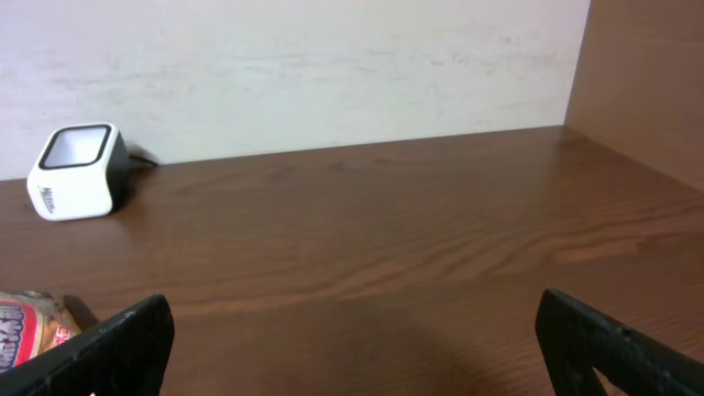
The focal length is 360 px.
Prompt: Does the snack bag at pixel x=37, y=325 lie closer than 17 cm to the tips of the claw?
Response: no

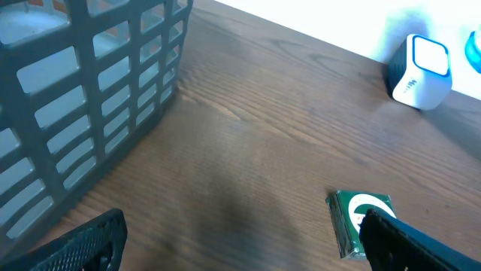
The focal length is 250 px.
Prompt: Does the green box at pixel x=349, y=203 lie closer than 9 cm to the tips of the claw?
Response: no

